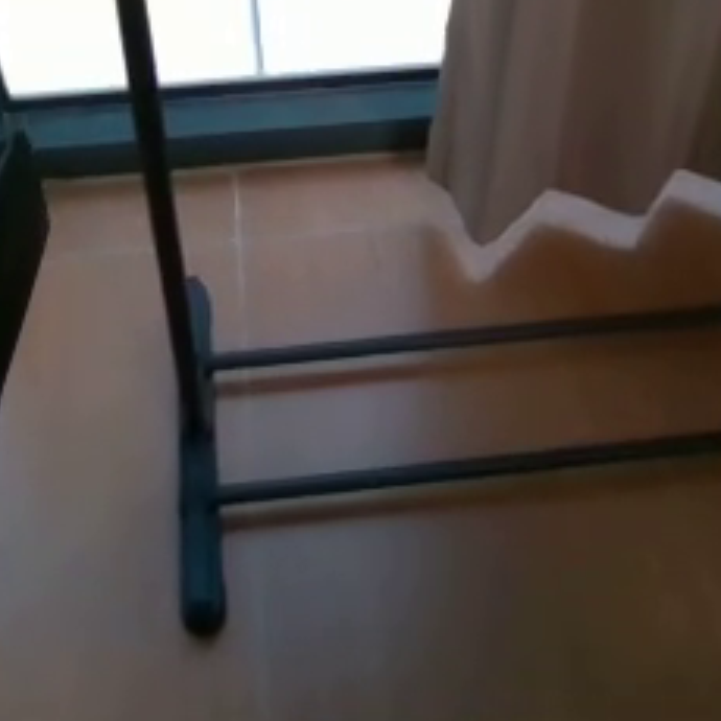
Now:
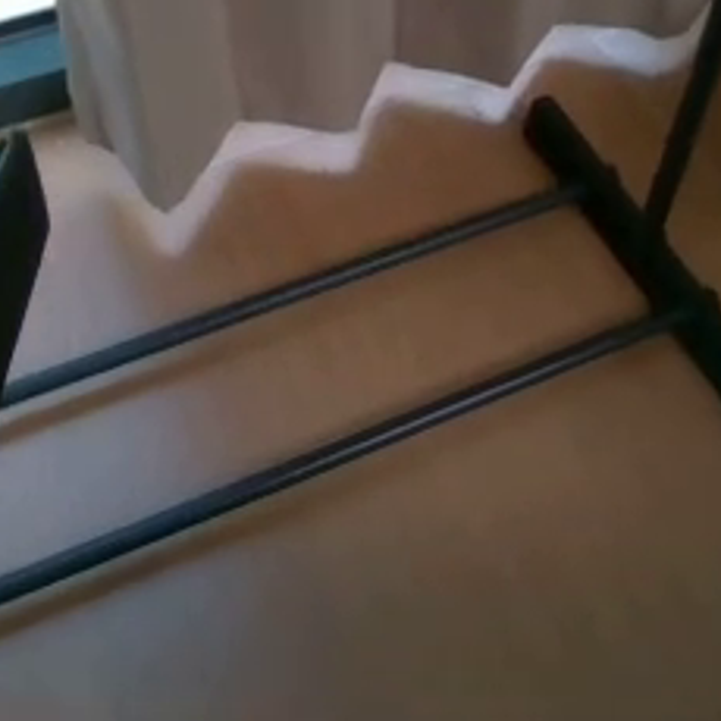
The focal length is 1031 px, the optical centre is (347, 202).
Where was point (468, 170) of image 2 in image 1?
out of view
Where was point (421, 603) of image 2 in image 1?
[633, 586]
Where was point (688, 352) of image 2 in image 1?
out of view
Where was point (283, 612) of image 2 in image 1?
[523, 562]
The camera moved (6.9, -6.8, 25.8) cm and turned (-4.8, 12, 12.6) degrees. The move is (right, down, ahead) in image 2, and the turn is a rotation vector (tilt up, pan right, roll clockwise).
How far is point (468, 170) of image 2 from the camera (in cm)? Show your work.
In image 1: out of view, so can't triangulate
Depth ≈ 105.6 cm
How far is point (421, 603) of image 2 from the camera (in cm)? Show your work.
In image 1: (633, 586)
Lens distortion: small
Corrected for the turn = (633, 586) rotated by (4.8, -12, -12.6) degrees = (469, 434)
Disparity in y = 434 - 603 = -169 px
Pixels from centre = 434 - 202 = 232 px
Depth = (focal length × move down - pixels from centre × move ahead) / disparity = (1031 × (-6.8) - 232 × 25.8) / (-169) = (-7010.8 - 5985.6) / (-169) = -12996.4 / (-169) = 76.9 cm
